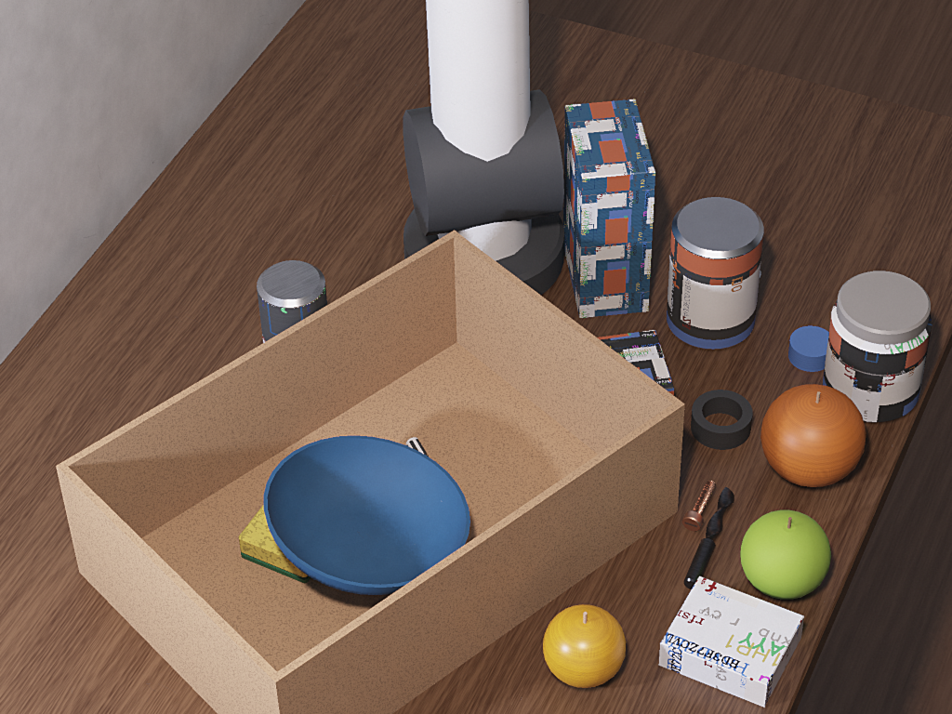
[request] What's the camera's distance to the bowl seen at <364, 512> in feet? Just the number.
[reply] 5.6
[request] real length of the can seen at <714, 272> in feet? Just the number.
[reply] 0.4
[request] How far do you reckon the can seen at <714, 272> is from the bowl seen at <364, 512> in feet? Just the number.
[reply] 1.1
